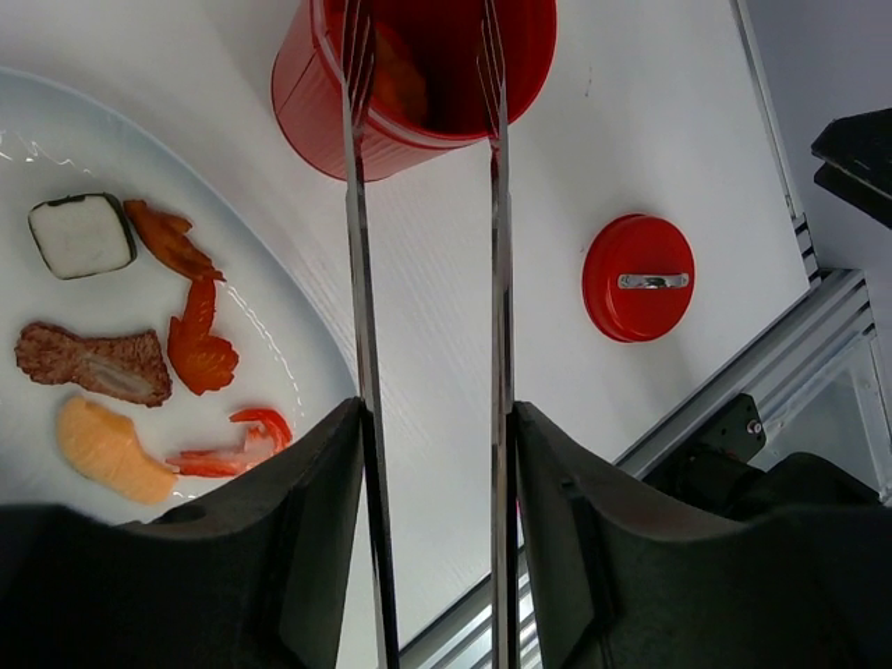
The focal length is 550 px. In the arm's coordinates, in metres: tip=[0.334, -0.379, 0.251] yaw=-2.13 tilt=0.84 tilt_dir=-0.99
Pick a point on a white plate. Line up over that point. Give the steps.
White plate: pixel (66, 145)
Where the gripper would land: (298, 328)
Error right in the image ~ -0.119 m
Error up in the image ~ 0.101 m
Image right, in the arm's axes = (cos(yaw), sin(yaw)) = (cos(-2.13), sin(-2.13)) = (-0.531, -0.848)
Image up, in the arm's axes = (-sin(yaw), cos(yaw)) = (0.848, -0.531)
Move = error right * image right + error up * image up = -0.119 * (-0.531, -0.848) + 0.101 * (0.848, -0.531) = (0.149, 0.047) m
Target = tip + move = (0.334, -0.379) + (0.149, 0.047) = (0.483, -0.332) m
Distance to move = sqrt(0.149**2 + 0.047**2) = 0.156 m
Already lined up (within 0.02 m)? 0.156 >= 0.02, so no
